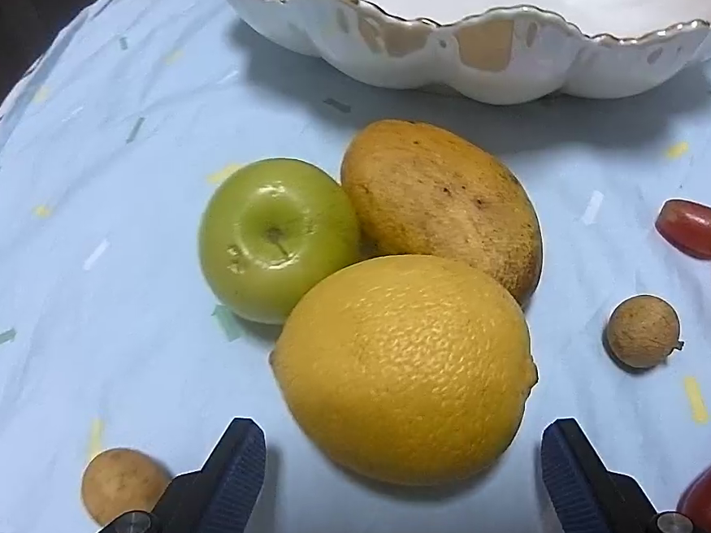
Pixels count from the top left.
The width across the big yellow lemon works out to 5.6 centimetres.
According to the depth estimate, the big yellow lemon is 9.7 centimetres from the camera.
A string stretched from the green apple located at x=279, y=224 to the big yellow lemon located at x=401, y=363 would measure 5.2 centimetres.
